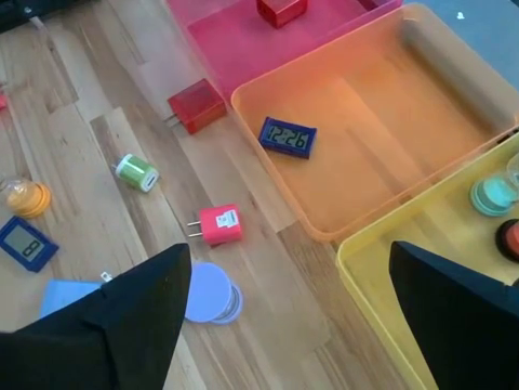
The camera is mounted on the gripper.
If I poke the yellow tray at (374, 269) on its right side, will it slide toward the centre of the photo? Yes.
With the gripper at the image centre, which of its sides is more likely to bump the yellow tray at (374, 269), right or left? Right.
